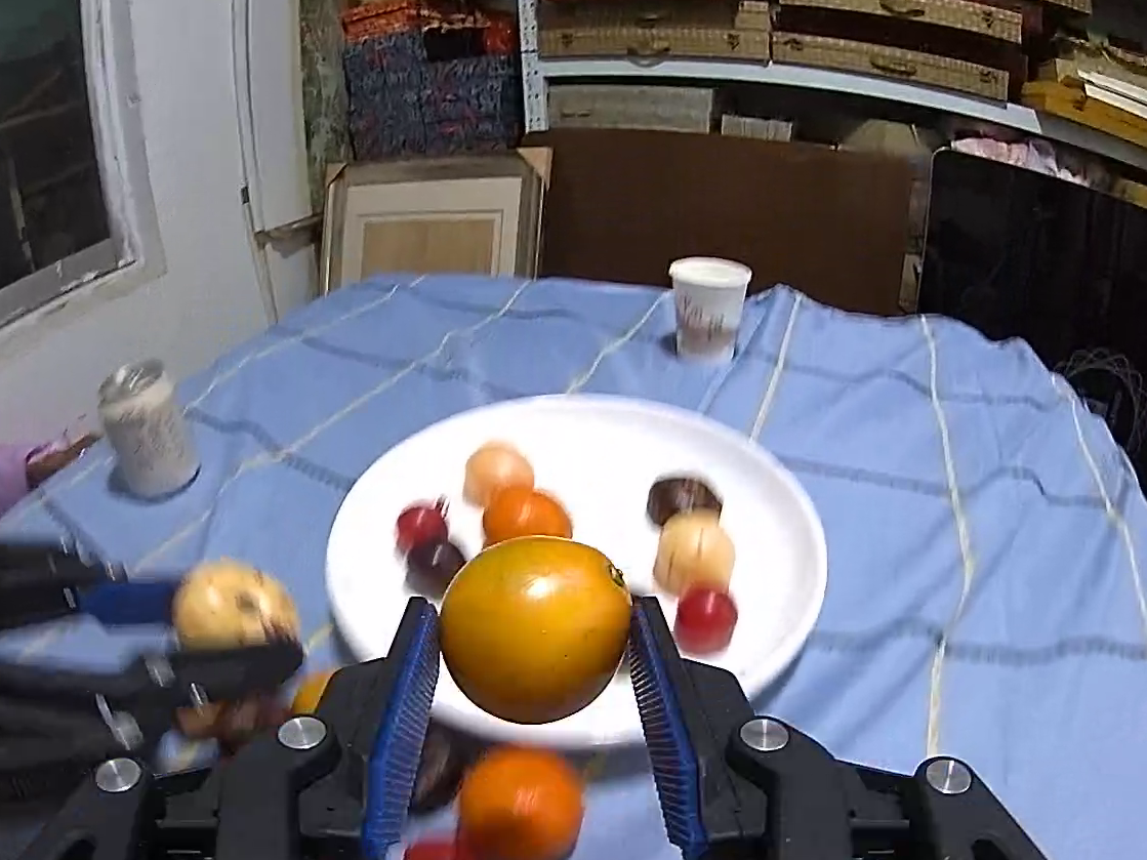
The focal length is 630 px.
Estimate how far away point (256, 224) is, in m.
1.49
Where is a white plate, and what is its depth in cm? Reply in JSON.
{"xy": [597, 453], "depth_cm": 41.4}
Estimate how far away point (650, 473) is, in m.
0.40
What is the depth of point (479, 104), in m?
1.45
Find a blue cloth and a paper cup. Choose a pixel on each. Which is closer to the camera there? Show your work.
Blue cloth: pixel (990, 527), depth ≈ 32.5 cm
Paper cup: pixel (711, 286), depth ≈ 51.4 cm
Depths: 32.5 < 51.4
Closer: blue cloth
